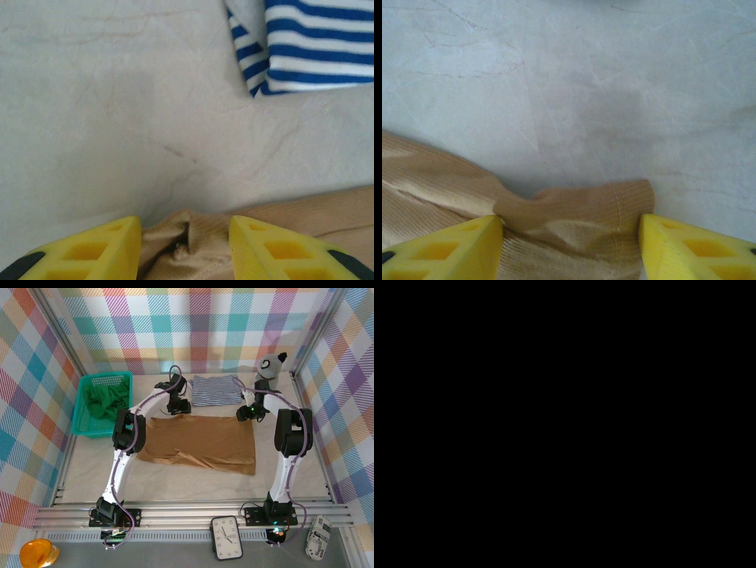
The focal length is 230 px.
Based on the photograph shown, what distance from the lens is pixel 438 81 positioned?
0.354 ft

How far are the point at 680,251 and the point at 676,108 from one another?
5.5cm

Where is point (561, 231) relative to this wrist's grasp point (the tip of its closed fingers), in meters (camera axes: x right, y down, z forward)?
(-0.004, 0.003, 0.002)

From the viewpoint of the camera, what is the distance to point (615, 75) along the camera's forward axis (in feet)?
0.312

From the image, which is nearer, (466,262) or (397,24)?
(466,262)

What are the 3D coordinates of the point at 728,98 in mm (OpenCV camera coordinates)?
(64, -17, 89)

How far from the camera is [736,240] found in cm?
6.7

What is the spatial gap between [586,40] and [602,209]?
0.232ft

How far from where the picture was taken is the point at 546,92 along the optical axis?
0.100 metres

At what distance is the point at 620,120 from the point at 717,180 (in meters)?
0.047

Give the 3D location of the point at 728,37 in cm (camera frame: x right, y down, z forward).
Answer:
(6.2, -4.0, 8.7)

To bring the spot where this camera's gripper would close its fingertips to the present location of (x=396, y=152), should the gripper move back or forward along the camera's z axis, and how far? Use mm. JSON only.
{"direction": "forward", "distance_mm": 20}

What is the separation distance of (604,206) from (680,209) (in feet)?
0.107

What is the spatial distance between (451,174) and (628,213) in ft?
0.269

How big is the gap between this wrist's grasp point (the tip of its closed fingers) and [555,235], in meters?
0.008

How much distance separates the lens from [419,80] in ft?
0.358

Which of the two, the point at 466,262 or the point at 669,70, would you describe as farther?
the point at 669,70

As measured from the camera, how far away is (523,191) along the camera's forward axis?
0.107 metres

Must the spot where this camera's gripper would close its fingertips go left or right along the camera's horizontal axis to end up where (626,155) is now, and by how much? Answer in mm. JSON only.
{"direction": "right", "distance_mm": 24}

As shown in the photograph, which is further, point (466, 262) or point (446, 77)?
point (446, 77)

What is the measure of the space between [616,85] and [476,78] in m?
0.063

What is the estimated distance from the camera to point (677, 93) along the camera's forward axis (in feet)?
0.302

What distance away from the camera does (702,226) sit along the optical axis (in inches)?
3.79

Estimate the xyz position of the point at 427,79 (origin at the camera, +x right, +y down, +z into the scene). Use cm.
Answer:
(-6.6, -2.9, 10.9)

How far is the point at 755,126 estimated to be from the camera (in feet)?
0.292
